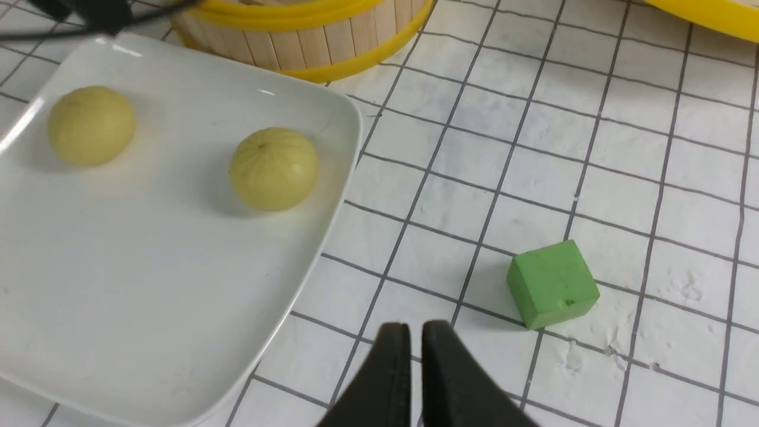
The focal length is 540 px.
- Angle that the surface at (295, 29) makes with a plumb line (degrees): 2
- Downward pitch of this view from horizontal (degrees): 61
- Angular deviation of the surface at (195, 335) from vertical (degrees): 90
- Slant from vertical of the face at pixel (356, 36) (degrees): 0
